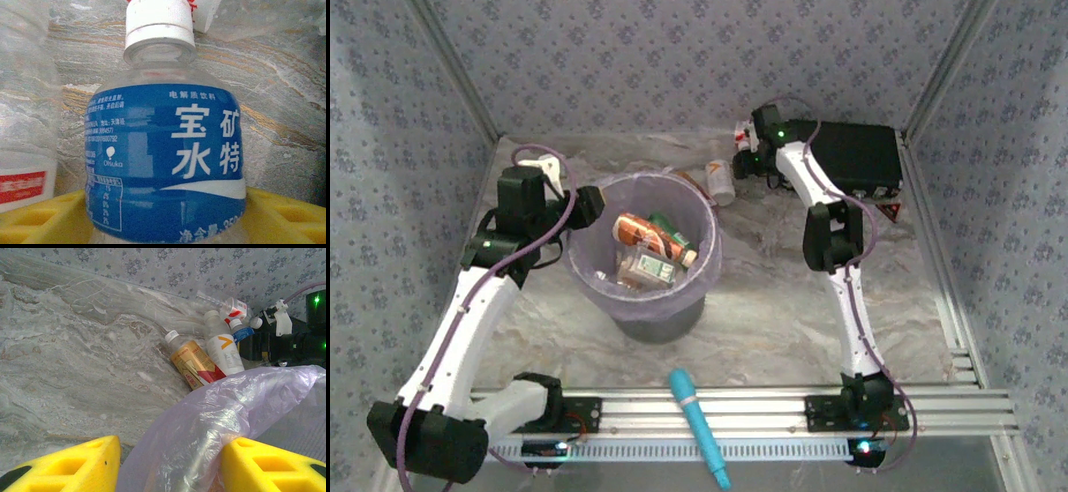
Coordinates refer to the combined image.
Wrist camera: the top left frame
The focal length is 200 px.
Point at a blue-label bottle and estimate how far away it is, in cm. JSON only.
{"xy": [163, 142], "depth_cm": 6.1}
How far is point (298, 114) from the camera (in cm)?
11.4
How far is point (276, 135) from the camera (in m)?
0.114
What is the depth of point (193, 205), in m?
0.060
